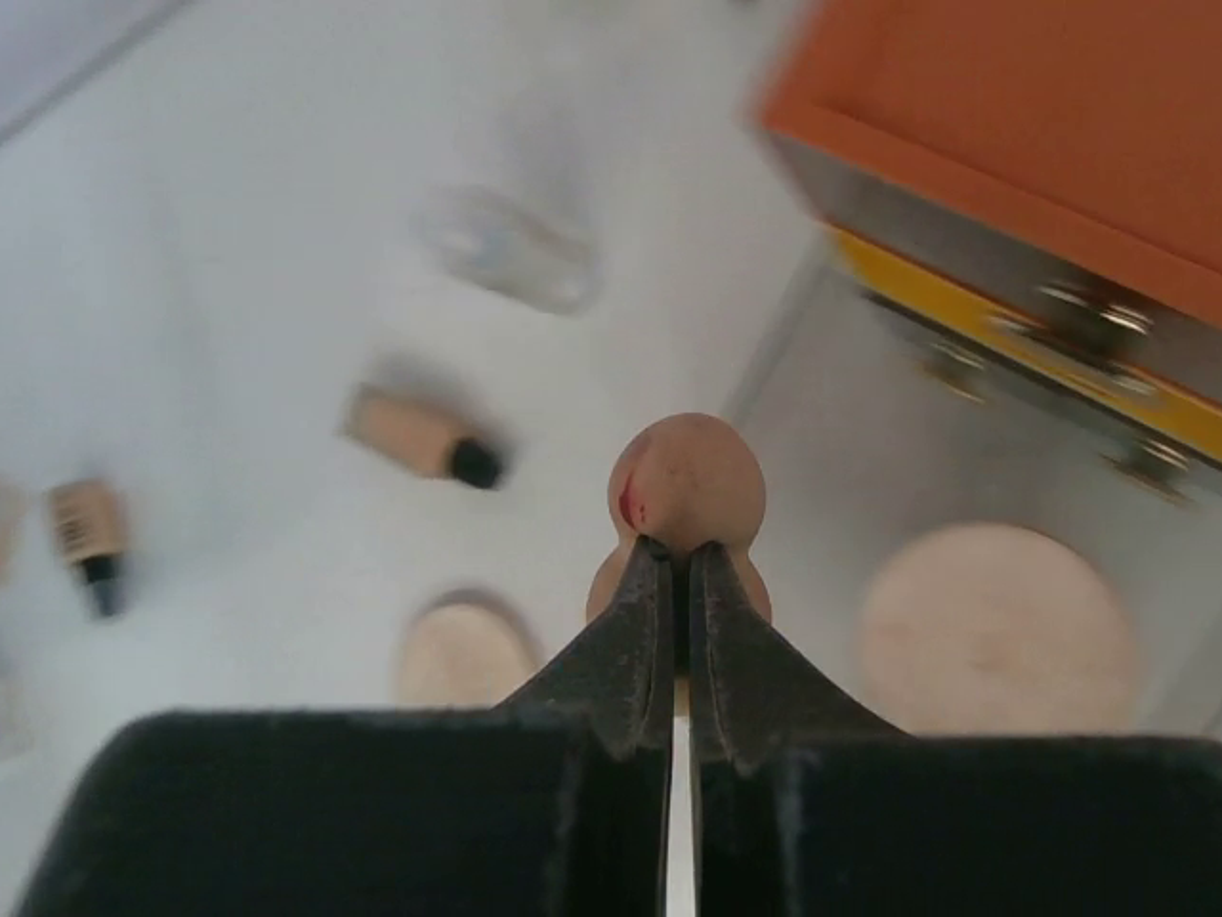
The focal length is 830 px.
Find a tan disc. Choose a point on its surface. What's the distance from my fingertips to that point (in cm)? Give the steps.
Where the fingertips would meet: at (683, 552), depth ≈ 14.9 cm
Tan disc: at (997, 635), depth ≈ 26.8 cm
Forward = object depth - fingertip depth = 26.8 - 14.9 = 11.9 cm
Right of the fingertips ≈ 10.1 cm
Down from the fingertips ≈ 4.0 cm
Total distance = sqrt(forward^2 + right^2 + down^2) = sqrt(11.9^2 + 10.1^2 + 4.0^2) = 16.1 cm
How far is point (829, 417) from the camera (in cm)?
38.0
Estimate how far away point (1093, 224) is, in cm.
14.5
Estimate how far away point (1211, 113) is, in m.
0.14
